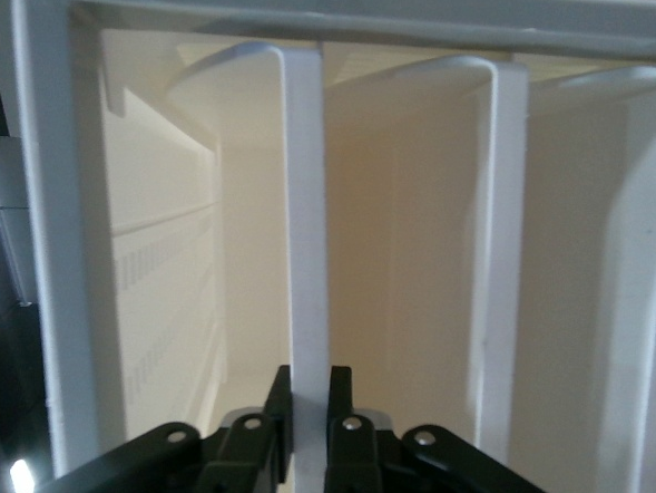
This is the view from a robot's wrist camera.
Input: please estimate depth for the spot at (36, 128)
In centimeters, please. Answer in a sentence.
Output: In camera coordinates, the spot at (36, 128) has a depth of 11.2 cm.
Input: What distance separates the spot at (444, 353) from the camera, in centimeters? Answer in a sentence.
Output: From where the picture was taken, the spot at (444, 353) is about 18.6 cm away.
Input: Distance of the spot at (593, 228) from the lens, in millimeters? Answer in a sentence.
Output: The z-distance from the camera to the spot at (593, 228) is 181 mm.
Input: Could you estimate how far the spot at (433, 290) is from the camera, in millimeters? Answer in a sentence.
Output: Measured from the camera, the spot at (433, 290) is 195 mm away.
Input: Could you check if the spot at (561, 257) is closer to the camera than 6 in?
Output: No.
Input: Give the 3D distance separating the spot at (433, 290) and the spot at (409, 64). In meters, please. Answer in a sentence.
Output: In the real scene, the spot at (433, 290) and the spot at (409, 64) are separated by 0.098 m, point to point.
